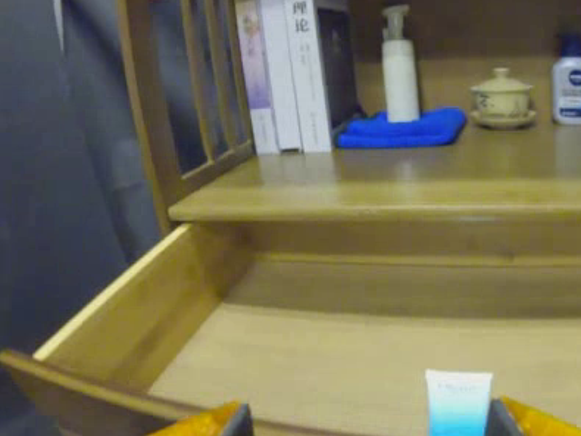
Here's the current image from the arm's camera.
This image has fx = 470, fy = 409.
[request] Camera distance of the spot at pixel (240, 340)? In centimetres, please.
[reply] around 40.3 centimetres
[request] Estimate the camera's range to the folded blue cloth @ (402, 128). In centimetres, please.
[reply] around 53.4 centimetres
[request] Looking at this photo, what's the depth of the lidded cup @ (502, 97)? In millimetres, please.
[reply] around 521 millimetres
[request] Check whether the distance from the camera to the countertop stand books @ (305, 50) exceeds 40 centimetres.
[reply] yep
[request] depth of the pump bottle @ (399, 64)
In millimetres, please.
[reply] around 582 millimetres
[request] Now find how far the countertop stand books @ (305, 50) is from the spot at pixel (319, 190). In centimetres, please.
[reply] around 21.6 centimetres
